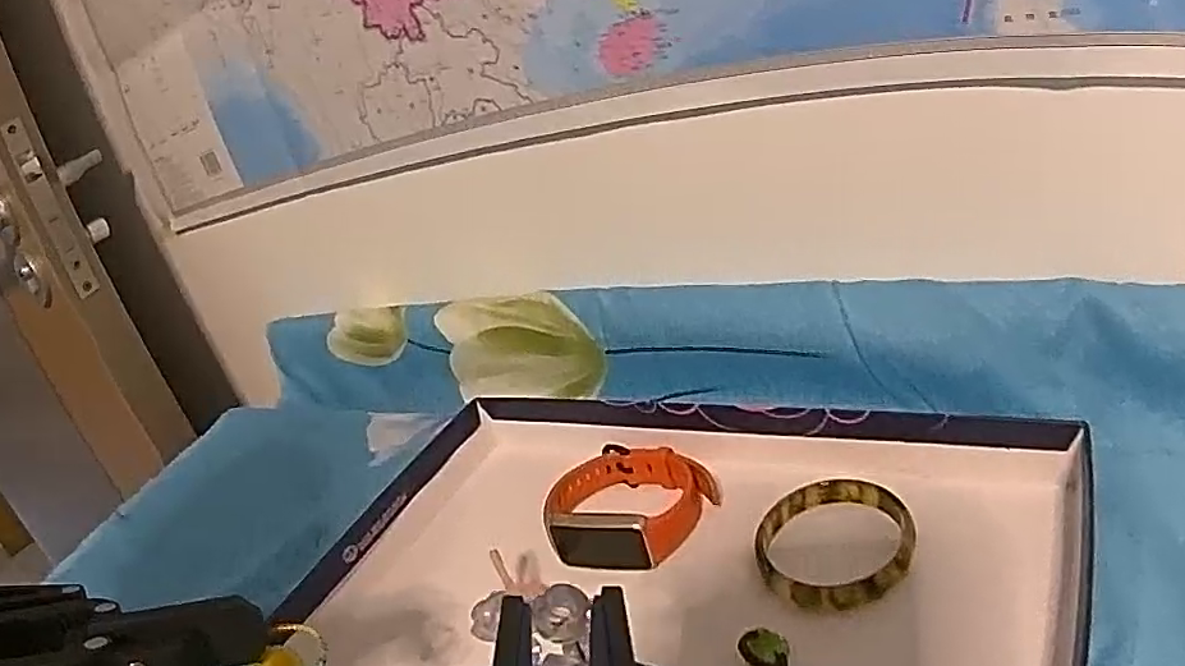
(1) After the wrist spins the camera half a turn around its viewing axis, where would the green stone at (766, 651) be relative to the orange watch: left or right?
A. left B. right
Solution: A
(2) To separate the orange watch from the green stone by inserting the gripper between them, on which side of the orange watch does it enter in the image, right or left?
A. right B. left
Solution: A
